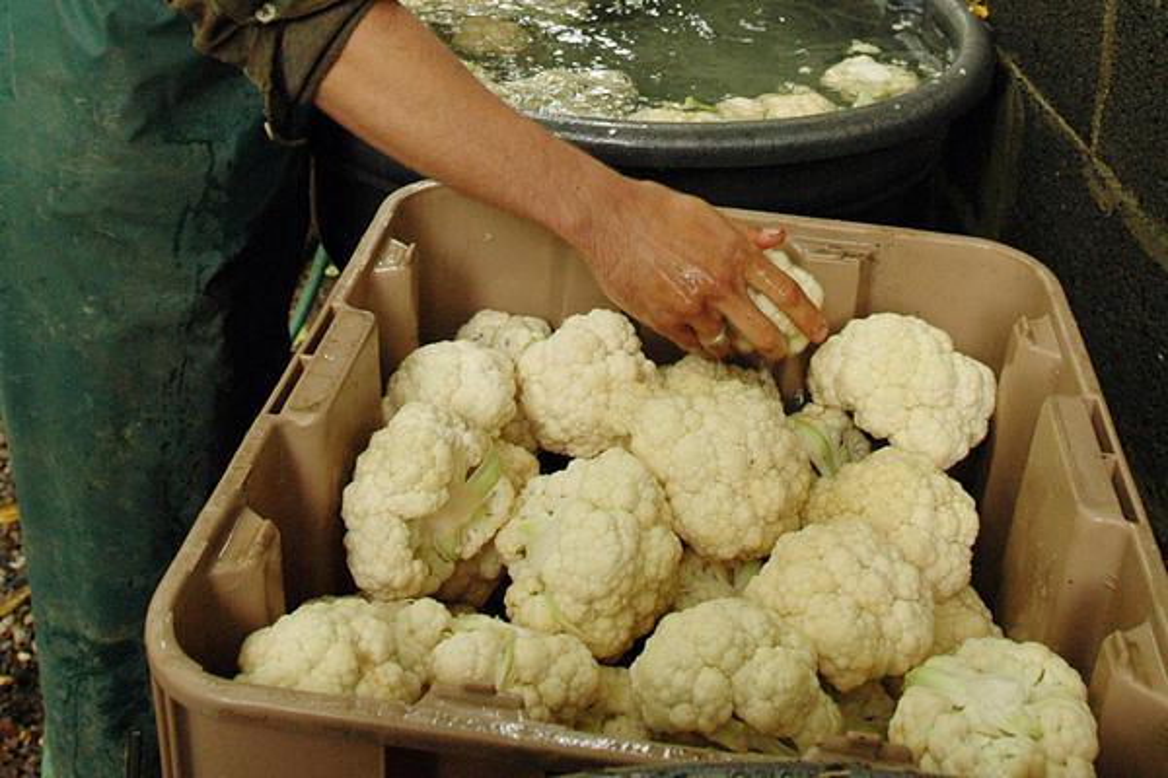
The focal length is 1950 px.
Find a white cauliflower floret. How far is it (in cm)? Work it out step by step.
Location: (347, 648)
Edge pixels: (240, 658), (448, 633)
Span in pixels = √((448 - 240)² + (658 - 633)²) = 209 px
Physical span ≈ 13.0 cm
Distance from the camera = focal length × physical span / span in pixels = 1950 × 13.0 / 209 = 121.3 cm
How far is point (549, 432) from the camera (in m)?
1.494
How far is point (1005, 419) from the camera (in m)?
1.470
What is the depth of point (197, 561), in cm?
117.5
